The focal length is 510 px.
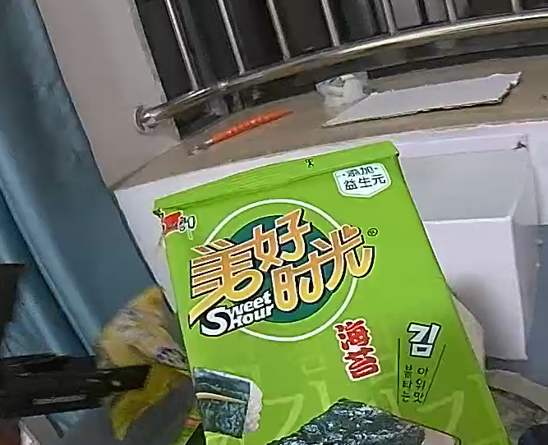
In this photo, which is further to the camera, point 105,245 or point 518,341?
point 105,245

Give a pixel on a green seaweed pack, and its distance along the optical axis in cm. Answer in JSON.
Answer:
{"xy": [331, 392], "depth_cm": 10.6}

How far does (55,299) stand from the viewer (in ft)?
2.754

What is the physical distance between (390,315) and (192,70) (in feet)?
3.650

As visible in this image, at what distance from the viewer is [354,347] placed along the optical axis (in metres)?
0.112

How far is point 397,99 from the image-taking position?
762mm

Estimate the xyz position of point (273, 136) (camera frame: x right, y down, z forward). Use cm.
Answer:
(-0.4, -13.9, 81.5)

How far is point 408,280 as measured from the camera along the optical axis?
0.121m

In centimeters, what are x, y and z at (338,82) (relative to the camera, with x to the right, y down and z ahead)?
(10.7, -25.4, 88.4)

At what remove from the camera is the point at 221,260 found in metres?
0.131

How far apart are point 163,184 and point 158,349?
1.522ft

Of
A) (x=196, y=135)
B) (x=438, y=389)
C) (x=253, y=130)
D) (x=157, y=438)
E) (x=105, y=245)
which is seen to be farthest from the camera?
(x=196, y=135)

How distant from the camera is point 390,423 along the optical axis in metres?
0.100

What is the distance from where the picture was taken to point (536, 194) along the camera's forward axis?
1.656ft

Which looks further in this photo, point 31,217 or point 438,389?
point 31,217

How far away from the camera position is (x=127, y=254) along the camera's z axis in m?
0.888

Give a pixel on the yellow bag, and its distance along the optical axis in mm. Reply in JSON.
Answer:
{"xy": [142, 352], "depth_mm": 386}

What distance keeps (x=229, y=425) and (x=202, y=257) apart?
0.046m

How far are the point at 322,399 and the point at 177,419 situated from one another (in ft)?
1.143
